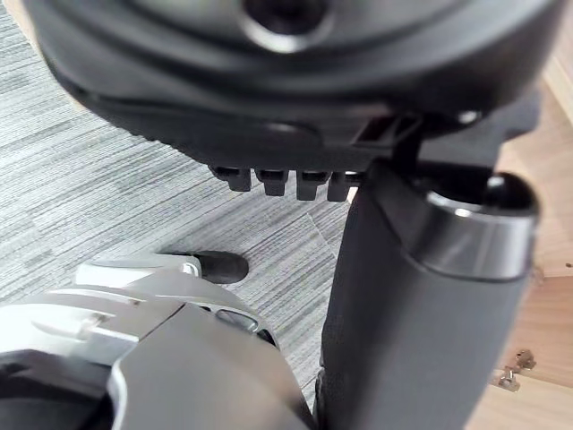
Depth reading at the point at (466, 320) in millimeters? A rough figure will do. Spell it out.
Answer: forty-one millimetres
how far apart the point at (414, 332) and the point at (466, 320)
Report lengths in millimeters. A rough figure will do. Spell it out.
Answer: eight millimetres
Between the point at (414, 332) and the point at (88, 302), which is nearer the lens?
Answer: the point at (414, 332)
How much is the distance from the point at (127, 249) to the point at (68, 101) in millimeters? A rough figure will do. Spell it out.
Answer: three hundred twenty-seven millimetres
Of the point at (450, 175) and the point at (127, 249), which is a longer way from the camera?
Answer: the point at (127, 249)
